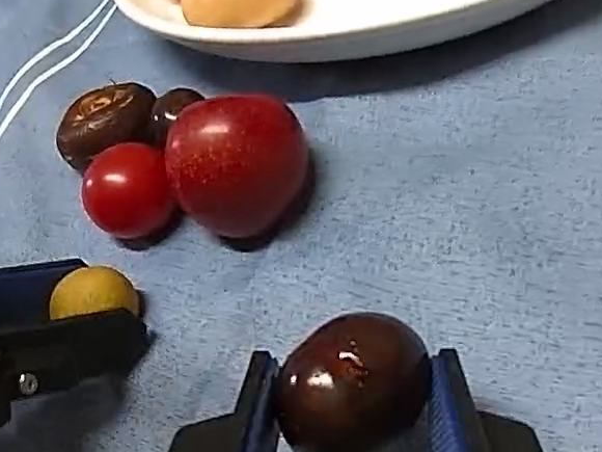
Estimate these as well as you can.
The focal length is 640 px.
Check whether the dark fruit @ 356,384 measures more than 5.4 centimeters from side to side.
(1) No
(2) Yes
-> 1
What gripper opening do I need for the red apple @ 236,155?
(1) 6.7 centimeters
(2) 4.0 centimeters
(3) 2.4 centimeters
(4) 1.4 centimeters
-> 2
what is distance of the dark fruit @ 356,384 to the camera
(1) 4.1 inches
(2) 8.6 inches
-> 1
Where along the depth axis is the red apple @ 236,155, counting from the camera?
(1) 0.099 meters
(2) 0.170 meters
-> 2
